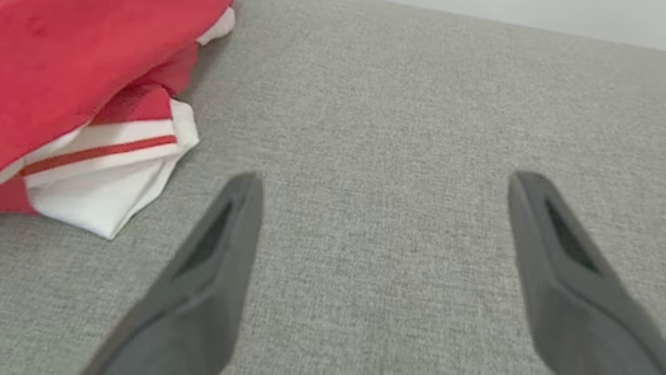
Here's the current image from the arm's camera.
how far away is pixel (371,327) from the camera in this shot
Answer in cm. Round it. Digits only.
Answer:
20
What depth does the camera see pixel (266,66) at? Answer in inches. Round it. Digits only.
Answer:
13
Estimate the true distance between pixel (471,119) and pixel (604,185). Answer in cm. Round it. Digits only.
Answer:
7
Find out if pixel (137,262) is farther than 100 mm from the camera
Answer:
Yes.
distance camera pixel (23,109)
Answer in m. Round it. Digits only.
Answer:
0.19
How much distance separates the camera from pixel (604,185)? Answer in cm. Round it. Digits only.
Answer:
27
